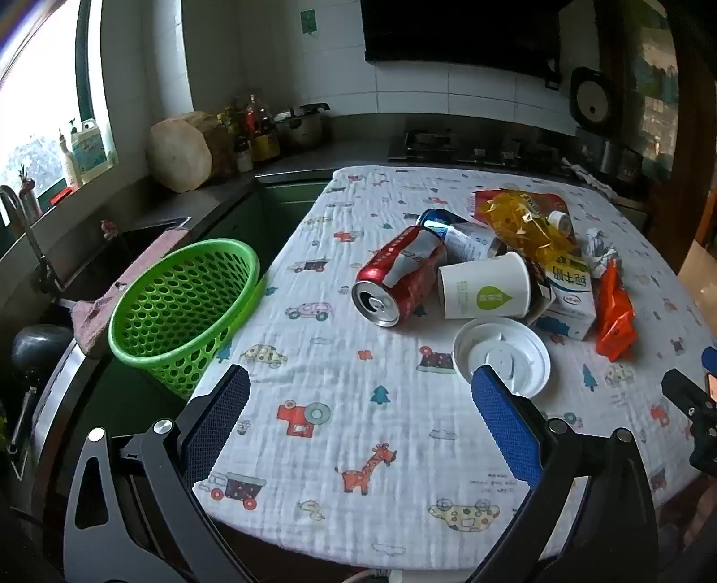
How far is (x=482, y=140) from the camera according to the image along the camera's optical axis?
107.3 centimetres

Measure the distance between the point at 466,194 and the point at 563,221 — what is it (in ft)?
1.013

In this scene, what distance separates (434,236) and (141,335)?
0.476m

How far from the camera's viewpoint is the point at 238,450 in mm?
186

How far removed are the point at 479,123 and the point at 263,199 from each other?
1.009m

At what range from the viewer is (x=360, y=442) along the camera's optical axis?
7.52 inches

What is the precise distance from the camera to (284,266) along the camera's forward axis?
379 millimetres

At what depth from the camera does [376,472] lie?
17.1cm

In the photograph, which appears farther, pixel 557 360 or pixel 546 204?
pixel 546 204

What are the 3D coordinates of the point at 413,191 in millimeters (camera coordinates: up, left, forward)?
(205, -111, 549)

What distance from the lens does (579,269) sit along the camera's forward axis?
0.257 m

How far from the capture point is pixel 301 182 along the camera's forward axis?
83.9 centimetres

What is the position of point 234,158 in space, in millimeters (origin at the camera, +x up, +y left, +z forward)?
(469, 452, 835)

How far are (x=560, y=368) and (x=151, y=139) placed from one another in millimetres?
1284

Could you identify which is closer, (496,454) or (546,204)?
(496,454)

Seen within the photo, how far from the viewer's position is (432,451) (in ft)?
0.589

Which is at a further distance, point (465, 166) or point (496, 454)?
point (465, 166)

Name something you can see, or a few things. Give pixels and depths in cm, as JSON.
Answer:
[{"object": "sink", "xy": [134, 238], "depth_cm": 66.2}, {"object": "white plastic lid", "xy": [501, 355], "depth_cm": 23.3}, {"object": "milk carton", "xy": [570, 291], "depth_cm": 23.4}, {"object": "green perforated basket", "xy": [184, 310], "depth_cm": 46.3}, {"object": "printed white cloth", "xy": [358, 448], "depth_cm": 18.7}, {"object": "white paper cup", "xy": [484, 286], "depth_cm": 23.9}]
